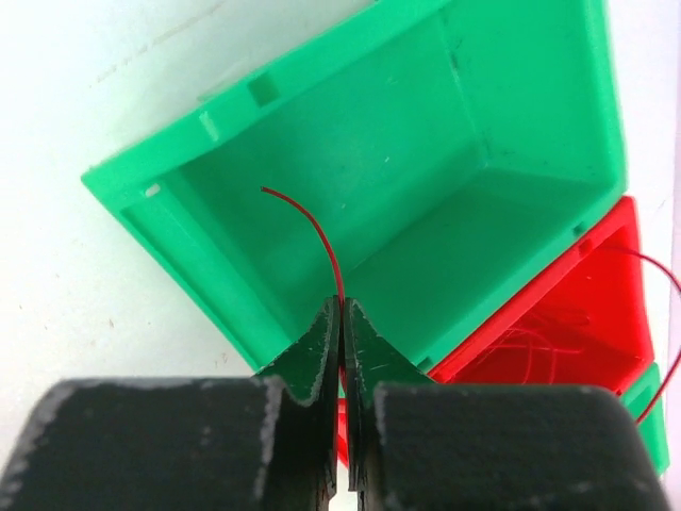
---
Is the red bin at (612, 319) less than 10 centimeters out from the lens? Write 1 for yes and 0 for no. 0
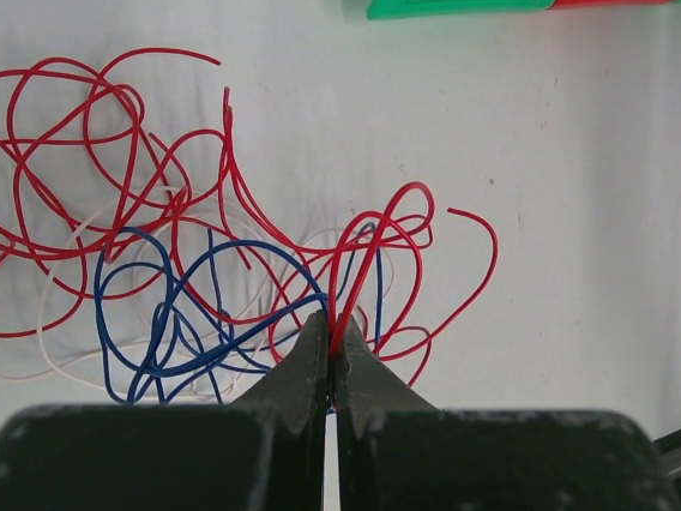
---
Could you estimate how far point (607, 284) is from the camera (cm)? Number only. 36.7
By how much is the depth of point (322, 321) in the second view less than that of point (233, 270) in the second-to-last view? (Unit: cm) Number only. 2.1
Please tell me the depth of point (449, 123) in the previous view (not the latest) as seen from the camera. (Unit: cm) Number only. 22.1
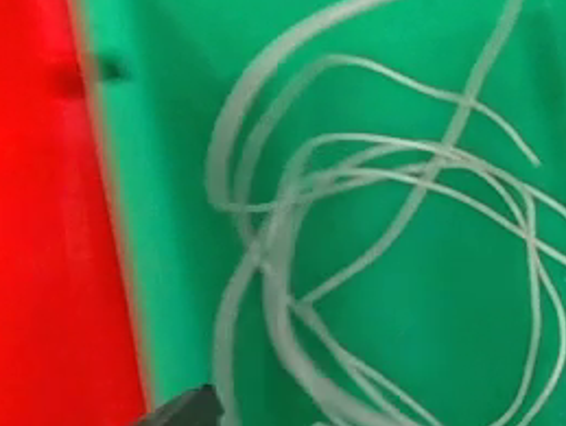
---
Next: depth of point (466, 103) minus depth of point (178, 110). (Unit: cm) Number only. 3.8
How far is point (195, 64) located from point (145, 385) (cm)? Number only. 8.3
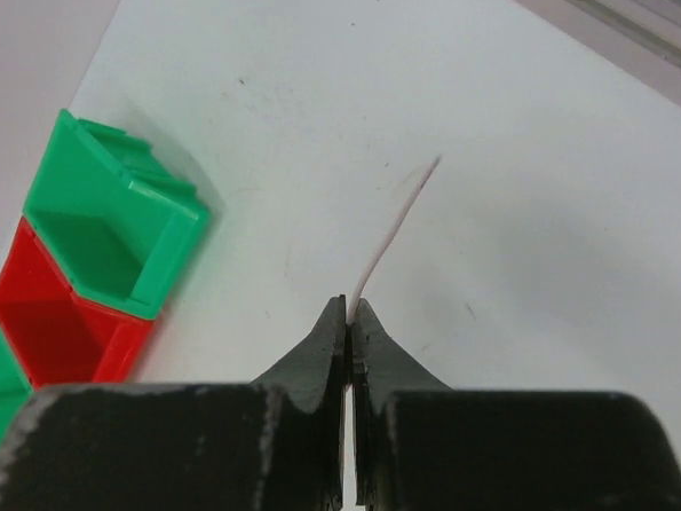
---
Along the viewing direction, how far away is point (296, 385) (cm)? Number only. 7.8
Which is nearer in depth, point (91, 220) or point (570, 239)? point (570, 239)
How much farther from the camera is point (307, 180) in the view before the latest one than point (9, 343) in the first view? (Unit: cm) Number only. 8.0
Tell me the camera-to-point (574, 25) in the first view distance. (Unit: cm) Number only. 14.6
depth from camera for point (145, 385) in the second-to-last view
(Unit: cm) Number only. 17.2
